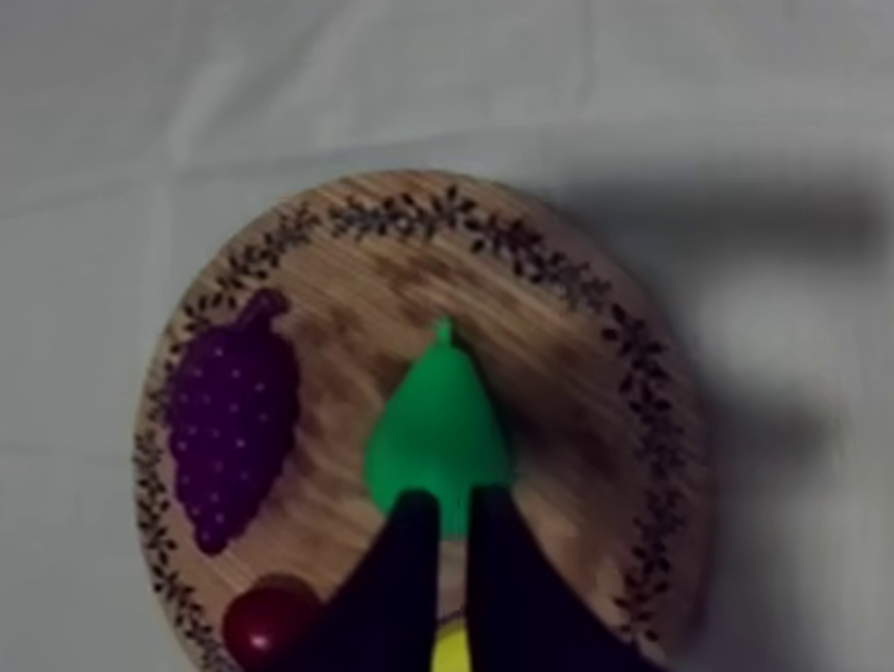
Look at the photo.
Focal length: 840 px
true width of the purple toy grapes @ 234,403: 63 mm
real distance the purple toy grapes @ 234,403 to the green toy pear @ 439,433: 107 mm
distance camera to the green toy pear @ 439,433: 328 mm
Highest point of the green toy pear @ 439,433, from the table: 60 mm
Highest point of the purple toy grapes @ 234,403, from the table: 50 mm
